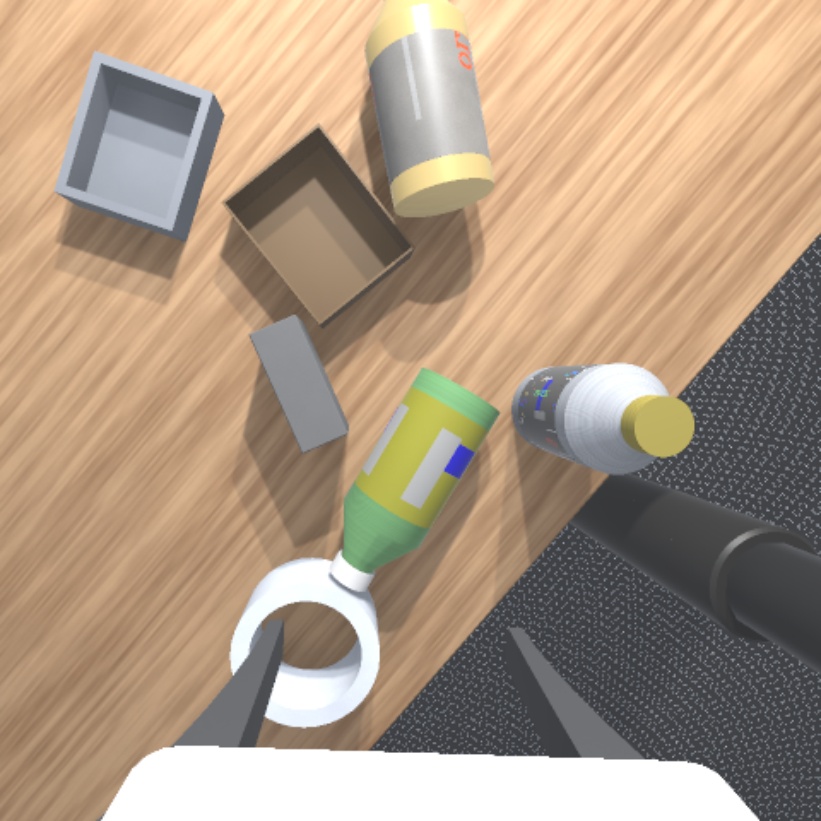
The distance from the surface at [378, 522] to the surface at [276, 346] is 129 mm.
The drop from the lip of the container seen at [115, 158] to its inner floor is 23 mm.
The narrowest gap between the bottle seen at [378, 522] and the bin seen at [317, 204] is 66 mm.
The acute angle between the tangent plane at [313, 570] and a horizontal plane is 90 deg.
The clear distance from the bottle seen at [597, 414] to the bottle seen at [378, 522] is 19 mm.
